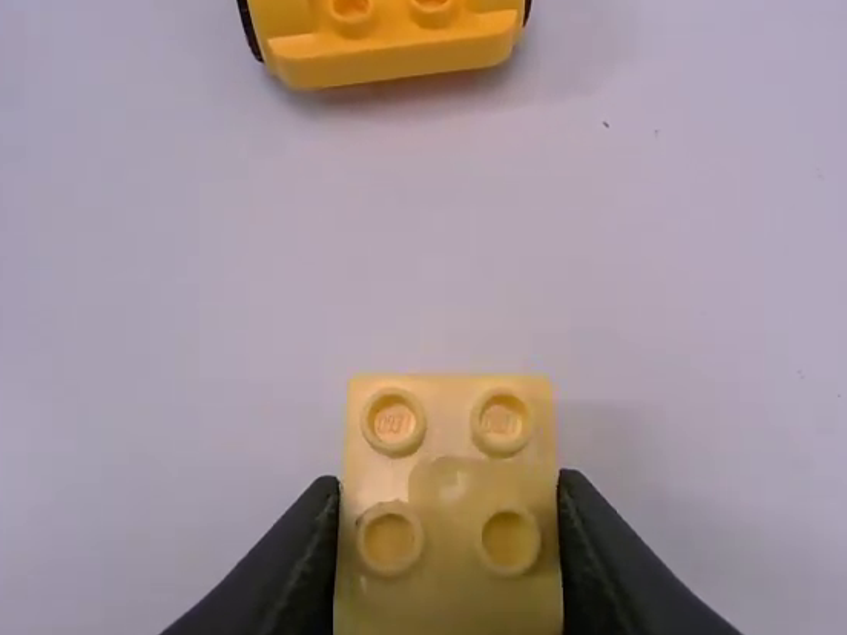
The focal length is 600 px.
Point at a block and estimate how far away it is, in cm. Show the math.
Pixel: (450, 563)
Edge pixels: (341, 512), (556, 512)
Size in pixels = 556 - 341 = 215 px
True size ≈ 3.0 cm
Depth = focal length * true size / size in pixels = 600 * 3.0 / 215 = 8.4 cm
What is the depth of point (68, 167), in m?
0.130
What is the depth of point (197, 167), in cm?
13.1
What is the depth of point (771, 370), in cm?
11.5
